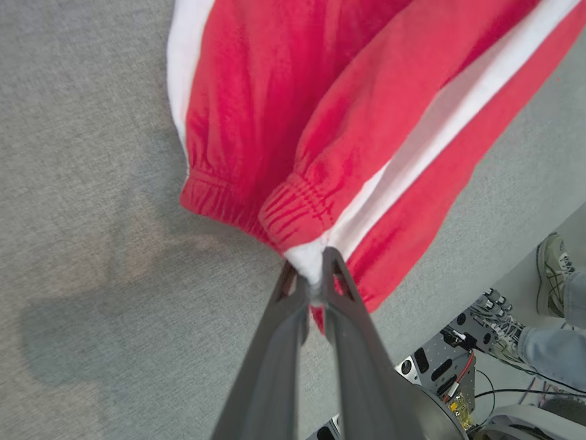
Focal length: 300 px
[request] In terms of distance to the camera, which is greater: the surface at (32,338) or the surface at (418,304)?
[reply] the surface at (418,304)
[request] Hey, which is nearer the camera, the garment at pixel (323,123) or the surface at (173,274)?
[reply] the garment at pixel (323,123)
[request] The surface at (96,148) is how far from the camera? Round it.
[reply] 14cm
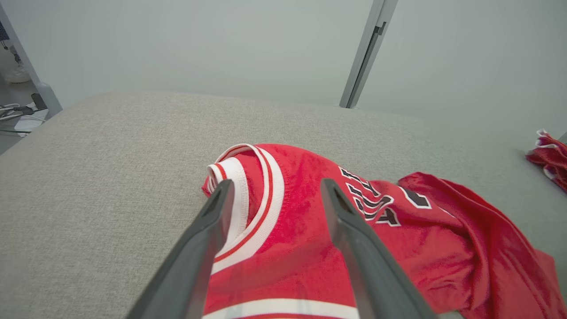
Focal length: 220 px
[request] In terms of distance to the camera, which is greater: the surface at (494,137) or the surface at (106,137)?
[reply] the surface at (494,137)
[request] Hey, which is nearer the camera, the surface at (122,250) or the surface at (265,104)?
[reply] the surface at (122,250)
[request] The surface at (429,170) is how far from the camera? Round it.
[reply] 32cm
